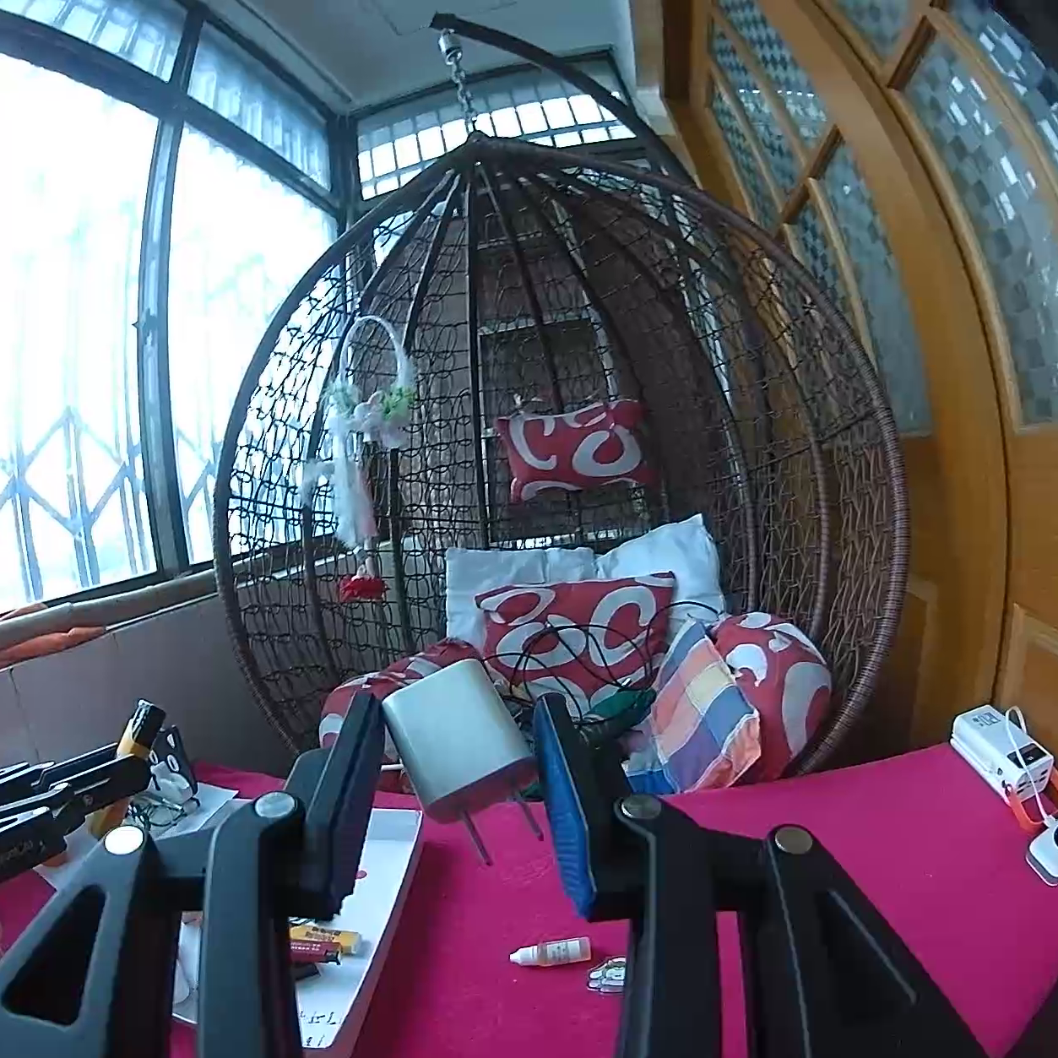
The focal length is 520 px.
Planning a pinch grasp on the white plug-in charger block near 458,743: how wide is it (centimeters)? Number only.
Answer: 2.6
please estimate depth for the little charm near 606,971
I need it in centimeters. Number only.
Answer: 28.5
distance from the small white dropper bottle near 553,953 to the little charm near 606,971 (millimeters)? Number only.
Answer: 45
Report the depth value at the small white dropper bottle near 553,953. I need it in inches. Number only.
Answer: 12.3
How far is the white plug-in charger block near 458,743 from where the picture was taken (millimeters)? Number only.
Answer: 107
